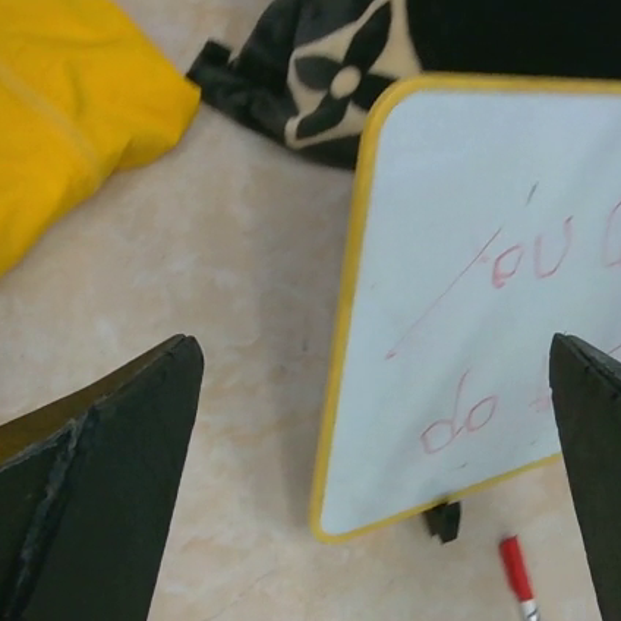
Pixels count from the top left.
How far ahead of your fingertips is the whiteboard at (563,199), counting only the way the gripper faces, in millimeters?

166 millimeters.

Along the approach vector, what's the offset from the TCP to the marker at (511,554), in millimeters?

54 millimeters.

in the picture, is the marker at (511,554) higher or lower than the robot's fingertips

Lower.

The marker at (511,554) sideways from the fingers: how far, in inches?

3.9 inches to the right.

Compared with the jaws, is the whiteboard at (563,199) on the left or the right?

Right.

